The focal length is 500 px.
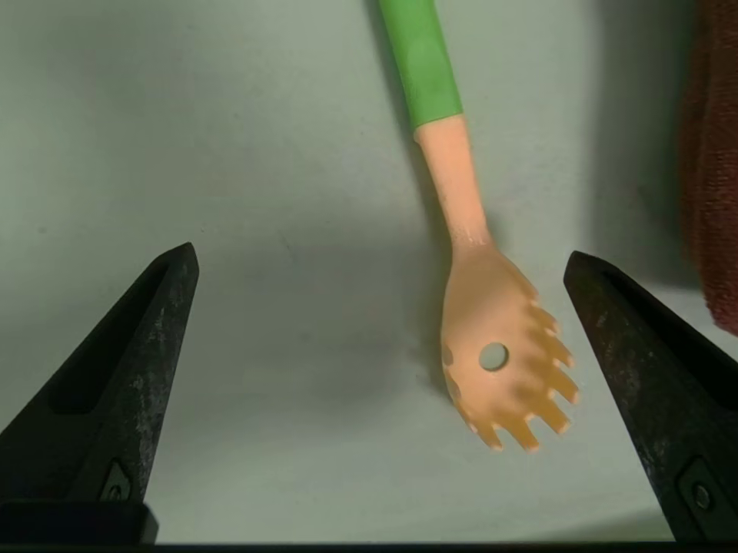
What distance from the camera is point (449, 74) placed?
0.465 feet

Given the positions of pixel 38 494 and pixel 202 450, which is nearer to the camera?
pixel 38 494

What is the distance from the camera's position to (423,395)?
0.550 ft

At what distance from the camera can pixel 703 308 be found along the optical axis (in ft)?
0.548

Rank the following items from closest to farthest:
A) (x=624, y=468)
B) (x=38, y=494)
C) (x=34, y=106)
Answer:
1. (x=38, y=494)
2. (x=34, y=106)
3. (x=624, y=468)

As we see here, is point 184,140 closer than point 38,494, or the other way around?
point 38,494

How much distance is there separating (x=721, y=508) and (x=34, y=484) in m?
0.096

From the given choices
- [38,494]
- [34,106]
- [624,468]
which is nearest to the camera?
[38,494]

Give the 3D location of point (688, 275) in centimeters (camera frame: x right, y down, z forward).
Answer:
(10.3, 0.0, 16.5)

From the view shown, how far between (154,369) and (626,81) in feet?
0.514

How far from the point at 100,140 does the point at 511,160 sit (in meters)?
0.130

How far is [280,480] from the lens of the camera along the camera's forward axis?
0.557ft

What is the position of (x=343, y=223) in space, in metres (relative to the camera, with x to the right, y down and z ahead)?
(-0.008, -0.017, 0.159)

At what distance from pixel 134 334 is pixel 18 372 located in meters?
0.109

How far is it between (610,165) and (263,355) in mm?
127

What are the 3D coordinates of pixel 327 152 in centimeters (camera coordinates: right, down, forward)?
(-1.3, -3.9, 15.6)

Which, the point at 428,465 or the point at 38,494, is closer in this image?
the point at 38,494

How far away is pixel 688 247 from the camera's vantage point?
15.5 cm

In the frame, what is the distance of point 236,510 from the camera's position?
171mm

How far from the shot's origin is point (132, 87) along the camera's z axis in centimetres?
15.1

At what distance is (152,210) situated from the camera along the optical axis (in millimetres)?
156

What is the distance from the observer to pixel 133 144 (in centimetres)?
15.3

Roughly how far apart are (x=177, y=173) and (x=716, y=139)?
5.85 inches
